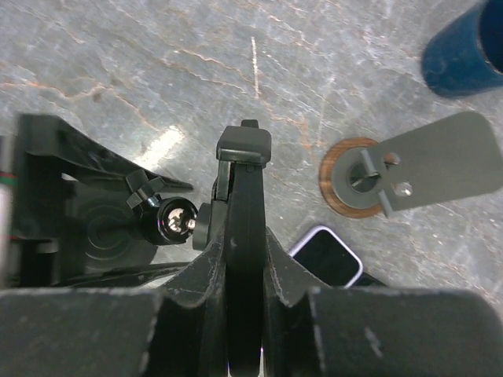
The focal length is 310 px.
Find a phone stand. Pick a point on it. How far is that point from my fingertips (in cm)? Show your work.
Where the fingertips would meet: pixel (246, 232), depth ~ 14.9 cm
Phone stand: pixel (448, 160), depth ~ 24.7 cm
Forward = object depth - fingertip depth = 24.7 - 14.9 = 9.8 cm
Right of the fingertips ~ 16.3 cm
Down from the fingertips ~ -4.4 cm
Distance = sqrt(forward**2 + right**2 + down**2) = sqrt(9.8**2 + 16.3**2 + (-4.4)**2) = 19.5 cm
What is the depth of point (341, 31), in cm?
35.2
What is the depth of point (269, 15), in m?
0.344
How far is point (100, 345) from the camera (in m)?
0.030
